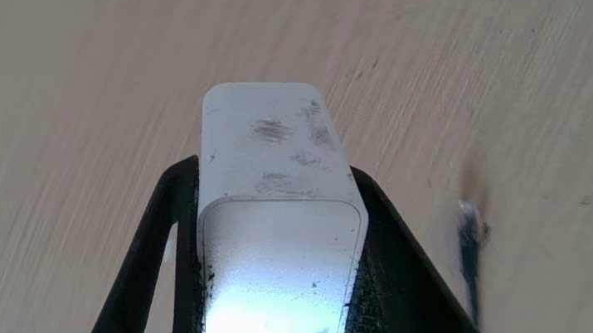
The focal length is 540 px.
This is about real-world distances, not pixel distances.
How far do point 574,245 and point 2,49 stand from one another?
0.328m

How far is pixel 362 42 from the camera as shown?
0.978ft

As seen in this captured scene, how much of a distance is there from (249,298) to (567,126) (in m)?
0.261

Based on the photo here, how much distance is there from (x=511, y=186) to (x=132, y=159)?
205 mm

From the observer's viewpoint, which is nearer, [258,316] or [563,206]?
[258,316]

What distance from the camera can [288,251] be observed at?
0.313 feet

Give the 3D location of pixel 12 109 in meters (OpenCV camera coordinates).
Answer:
(-0.157, -0.032, 0.284)

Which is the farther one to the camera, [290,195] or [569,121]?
[569,121]

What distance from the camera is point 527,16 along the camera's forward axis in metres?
0.304

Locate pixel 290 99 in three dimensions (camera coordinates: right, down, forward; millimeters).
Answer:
(-2, -15, 122)

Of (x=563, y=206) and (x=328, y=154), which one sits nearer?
(x=328, y=154)

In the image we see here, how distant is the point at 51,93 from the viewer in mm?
286

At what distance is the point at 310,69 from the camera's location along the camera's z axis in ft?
0.973

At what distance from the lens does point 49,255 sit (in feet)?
0.950

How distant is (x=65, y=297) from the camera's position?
29.1cm

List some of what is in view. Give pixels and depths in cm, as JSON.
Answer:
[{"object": "adapter", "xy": [280, 253], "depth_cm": 9.6}]

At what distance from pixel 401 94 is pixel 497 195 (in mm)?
75

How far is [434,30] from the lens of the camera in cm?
30.1
